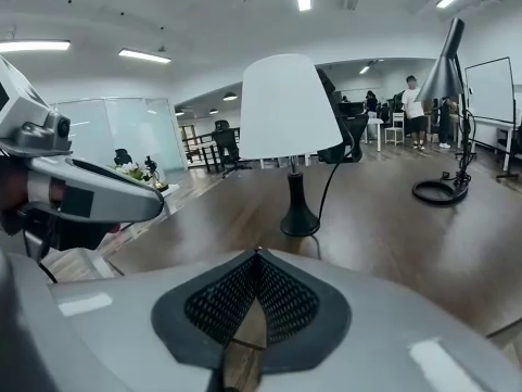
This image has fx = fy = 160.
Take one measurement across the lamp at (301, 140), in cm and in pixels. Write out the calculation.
True size ≈ 15.1 cm
Edge pixels: (255, 159), (338, 126)
Apparent size = √((338 − 255)² + (159 − 126)²) = 89 px
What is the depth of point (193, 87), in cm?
400.6
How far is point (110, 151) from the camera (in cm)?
278.4
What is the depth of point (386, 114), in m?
4.01
